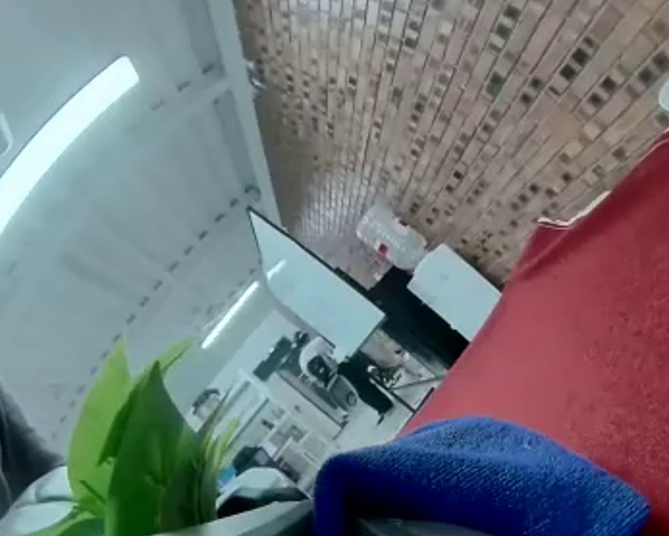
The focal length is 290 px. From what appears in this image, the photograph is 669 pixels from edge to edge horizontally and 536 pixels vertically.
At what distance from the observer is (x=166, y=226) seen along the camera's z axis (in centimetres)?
312.5

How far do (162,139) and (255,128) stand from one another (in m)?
0.813

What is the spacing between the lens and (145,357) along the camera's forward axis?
3929 millimetres

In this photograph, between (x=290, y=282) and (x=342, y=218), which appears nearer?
(x=290, y=282)

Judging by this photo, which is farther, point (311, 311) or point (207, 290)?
point (207, 290)

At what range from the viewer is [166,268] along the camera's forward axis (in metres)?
3.476

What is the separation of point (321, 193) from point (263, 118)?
83.3 cm

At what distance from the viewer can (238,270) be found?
4935 mm

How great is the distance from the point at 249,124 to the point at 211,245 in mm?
1771

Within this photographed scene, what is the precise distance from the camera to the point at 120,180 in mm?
2192

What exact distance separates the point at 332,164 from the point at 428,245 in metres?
0.975

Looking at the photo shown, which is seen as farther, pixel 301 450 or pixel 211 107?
pixel 301 450

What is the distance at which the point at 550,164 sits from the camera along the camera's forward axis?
45.47 inches

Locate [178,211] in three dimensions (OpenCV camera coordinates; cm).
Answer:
(-172.7, -70.4, 315.6)

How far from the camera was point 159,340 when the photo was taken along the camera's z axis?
4.013 meters

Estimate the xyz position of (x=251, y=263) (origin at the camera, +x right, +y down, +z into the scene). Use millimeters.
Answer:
(-1471, -118, 5202)

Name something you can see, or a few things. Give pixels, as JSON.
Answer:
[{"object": "cloth", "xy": [492, 482]}]

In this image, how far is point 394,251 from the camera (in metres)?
2.051
